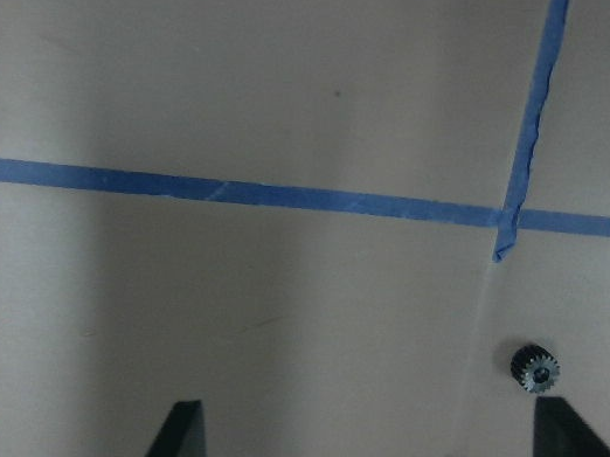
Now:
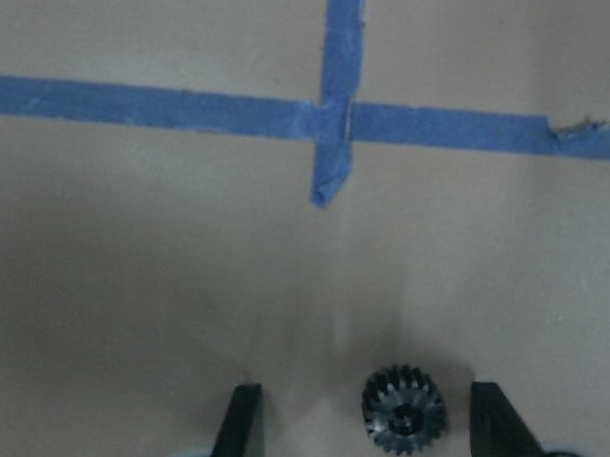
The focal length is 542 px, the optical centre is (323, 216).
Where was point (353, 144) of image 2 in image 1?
[518, 230]
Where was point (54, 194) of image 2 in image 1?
[357, 255]
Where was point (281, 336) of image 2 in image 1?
[469, 330]
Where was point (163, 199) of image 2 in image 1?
[416, 258]
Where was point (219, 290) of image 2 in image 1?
[439, 306]
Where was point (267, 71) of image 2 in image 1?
[479, 192]
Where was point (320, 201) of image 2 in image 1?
[498, 259]
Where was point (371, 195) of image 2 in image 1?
[524, 256]
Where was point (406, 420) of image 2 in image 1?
[538, 374]
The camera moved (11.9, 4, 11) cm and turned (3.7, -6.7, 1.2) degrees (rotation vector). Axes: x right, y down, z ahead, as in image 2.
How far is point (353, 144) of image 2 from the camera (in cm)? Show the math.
In image 1: (518, 230)
Lens distortion: small
With the camera's turn undone = (518, 230) rotated by (-3.7, 6.7, -1.2) degrees = (595, 262)
Shift in x = 595 − 353 = 242 px
Pixels from centre = 595 − 323 = 272 px
Depth = (focal length × move right − pixels from centre × move ahead) ÷ shift = (542 × 11.9 − 272 × 11) ÷ 242 = (6449.8 − 2992) ÷ 242 = 3457.8 ÷ 242 = 14.3 cm
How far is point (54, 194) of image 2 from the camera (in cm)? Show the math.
In image 1: (357, 255)
Lens distortion: small
With the camera's turn undone = (357, 255) rotated by (-3.7, 6.7, -1.2) degrees = (423, 290)
Shift in x = 423 − 54 = 369 px
Pixels from centre = 423 − 323 = 100 px
Depth = (focal length × move right − pixels from centre × move ahead) ÷ shift = (542 × 11.9 − 100 × 11) ÷ 369 = (6449.8 − 1100) ÷ 369 = 5349.8 ÷ 369 = 14.5 cm
